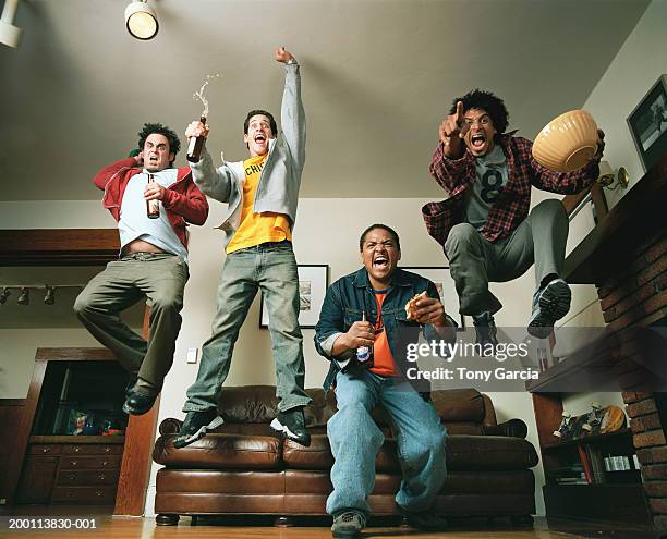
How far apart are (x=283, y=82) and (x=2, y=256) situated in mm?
2724

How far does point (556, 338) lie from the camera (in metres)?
3.11

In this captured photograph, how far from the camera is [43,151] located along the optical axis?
380 cm

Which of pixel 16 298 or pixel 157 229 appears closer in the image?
pixel 157 229

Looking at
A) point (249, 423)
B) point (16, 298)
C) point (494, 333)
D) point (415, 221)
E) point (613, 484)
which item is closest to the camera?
point (494, 333)

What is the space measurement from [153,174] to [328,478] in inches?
71.3

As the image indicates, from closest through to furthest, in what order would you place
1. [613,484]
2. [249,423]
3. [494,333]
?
1. [494,333]
2. [613,484]
3. [249,423]

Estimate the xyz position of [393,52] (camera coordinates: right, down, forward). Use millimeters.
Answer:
(353, -1264, 3041)

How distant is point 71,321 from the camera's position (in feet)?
24.2

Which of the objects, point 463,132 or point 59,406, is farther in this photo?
point 59,406

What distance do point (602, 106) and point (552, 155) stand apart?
1556mm

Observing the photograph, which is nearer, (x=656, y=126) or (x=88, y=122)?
(x=656, y=126)

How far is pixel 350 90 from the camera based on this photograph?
3.31 meters

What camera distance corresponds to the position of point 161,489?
2646mm

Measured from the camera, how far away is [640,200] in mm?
1985

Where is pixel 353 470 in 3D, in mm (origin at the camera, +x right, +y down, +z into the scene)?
(70, 697, 1804)

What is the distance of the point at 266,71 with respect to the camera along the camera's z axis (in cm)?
318

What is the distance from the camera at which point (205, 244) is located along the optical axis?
427 centimetres

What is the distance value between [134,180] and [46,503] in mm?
5041

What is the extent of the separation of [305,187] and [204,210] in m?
1.69

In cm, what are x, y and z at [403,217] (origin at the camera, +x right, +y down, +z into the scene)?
(59, -44, 436)

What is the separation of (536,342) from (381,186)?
2.16 m

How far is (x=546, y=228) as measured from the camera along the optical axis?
81.9 inches
